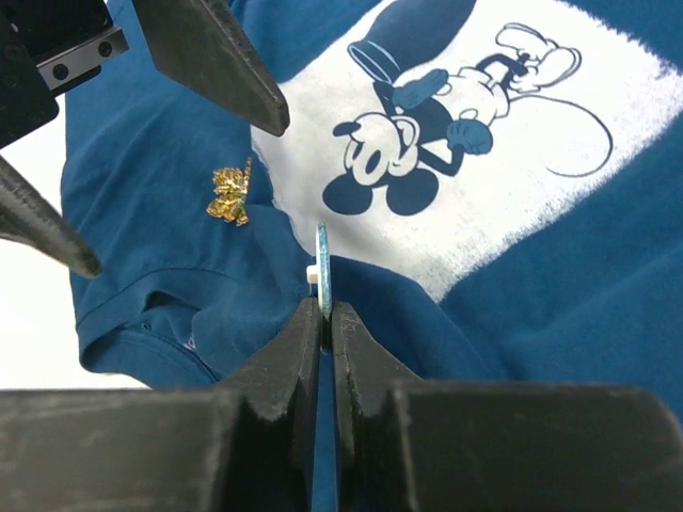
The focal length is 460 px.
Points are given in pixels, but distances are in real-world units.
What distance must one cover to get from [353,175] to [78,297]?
18.8cm

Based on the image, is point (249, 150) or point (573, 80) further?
point (249, 150)

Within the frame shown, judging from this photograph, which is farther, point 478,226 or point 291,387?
point 478,226

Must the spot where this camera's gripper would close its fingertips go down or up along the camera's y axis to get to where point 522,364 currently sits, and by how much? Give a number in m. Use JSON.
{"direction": "down", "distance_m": 0.021}

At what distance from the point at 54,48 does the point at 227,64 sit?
0.077 m

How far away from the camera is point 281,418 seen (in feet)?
0.198

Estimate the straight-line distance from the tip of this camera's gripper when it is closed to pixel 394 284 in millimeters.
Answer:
61

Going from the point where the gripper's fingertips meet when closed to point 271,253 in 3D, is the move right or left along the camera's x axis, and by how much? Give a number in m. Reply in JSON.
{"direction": "left", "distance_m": 0.030}

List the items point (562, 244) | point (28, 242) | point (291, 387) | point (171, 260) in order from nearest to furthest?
point (291, 387) → point (28, 242) → point (562, 244) → point (171, 260)

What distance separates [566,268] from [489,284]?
30 millimetres

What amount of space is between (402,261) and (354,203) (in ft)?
0.141

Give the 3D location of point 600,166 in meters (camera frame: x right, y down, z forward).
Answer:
(0.108, -0.037, 0.193)

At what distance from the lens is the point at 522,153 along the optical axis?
8.26 inches

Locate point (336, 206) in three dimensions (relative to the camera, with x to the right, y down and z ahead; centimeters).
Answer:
(-0.3, -2.6, 23.9)

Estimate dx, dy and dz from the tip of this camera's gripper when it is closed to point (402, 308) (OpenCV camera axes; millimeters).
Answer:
(31, 5, 50)

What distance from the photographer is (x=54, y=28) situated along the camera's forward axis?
0.561ft

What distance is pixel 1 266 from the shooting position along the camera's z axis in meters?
0.349

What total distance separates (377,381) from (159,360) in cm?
19.7

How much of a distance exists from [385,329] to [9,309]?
284 mm

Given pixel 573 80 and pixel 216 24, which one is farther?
pixel 573 80

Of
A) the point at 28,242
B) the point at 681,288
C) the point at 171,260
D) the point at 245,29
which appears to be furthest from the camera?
the point at 245,29

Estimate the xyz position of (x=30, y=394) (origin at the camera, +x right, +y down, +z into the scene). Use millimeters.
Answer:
(-23, 10, 34)

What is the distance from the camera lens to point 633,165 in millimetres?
188

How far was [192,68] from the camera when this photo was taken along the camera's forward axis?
0.167m

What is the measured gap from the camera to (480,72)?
234mm

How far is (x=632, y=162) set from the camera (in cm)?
18.9

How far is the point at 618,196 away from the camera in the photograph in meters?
0.186
